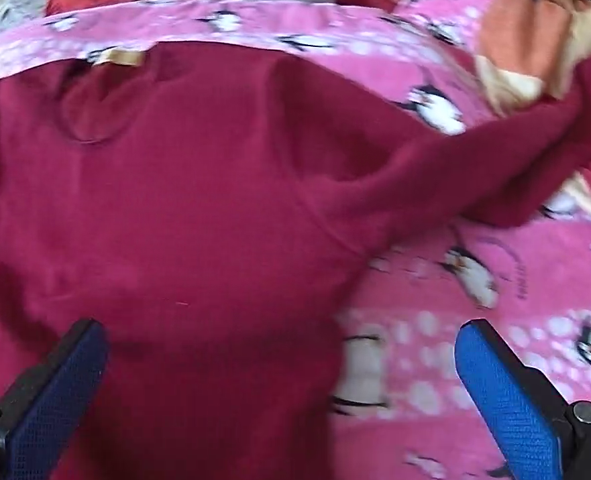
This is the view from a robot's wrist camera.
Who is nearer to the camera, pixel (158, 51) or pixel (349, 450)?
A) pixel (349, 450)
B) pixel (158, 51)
A
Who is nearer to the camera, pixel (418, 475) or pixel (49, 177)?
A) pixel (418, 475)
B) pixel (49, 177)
A
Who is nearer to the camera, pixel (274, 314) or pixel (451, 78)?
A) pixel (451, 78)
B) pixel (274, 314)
B
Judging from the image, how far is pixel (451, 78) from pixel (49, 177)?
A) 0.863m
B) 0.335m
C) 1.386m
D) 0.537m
B
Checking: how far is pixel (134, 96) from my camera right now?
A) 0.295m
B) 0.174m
A
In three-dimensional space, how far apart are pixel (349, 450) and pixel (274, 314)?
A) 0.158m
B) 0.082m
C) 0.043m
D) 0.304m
B
